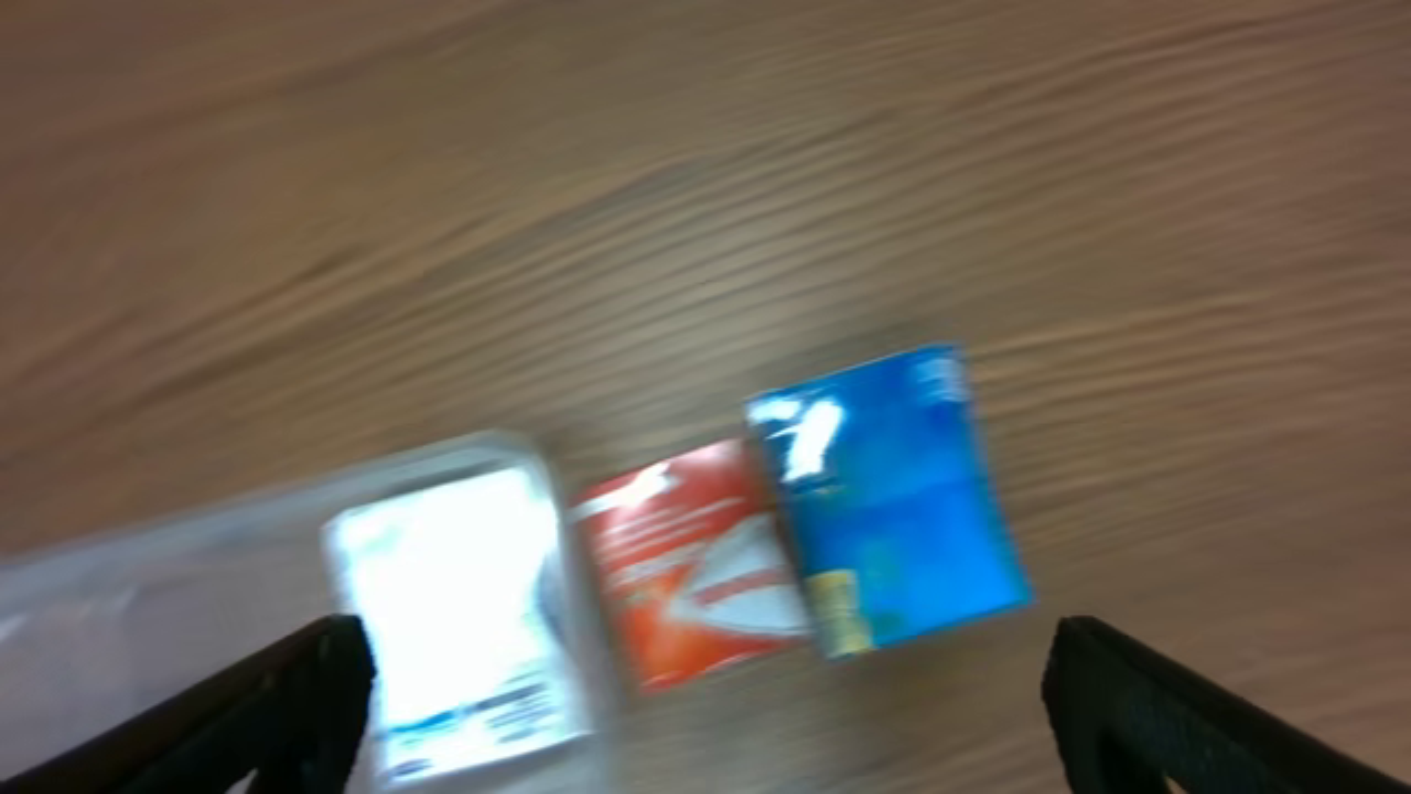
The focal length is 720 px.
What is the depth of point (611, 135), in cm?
33.6
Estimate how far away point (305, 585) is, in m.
0.326
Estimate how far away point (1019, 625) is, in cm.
31.4
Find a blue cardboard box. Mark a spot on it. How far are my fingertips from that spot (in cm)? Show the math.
Where the fingertips would meet: at (697, 657), depth ≈ 9.5 cm
Blue cardboard box: at (909, 563), depth ≈ 28.8 cm
Forward = object depth - fingertip depth = 28.8 - 9.5 = 19.3 cm
Right of the fingertips ≈ 8.5 cm
Down from the fingertips ≈ 3.3 cm
Total distance = √(forward² + right² + down²) = √(19.3² + 8.5² + 3.3²) = 21.3 cm
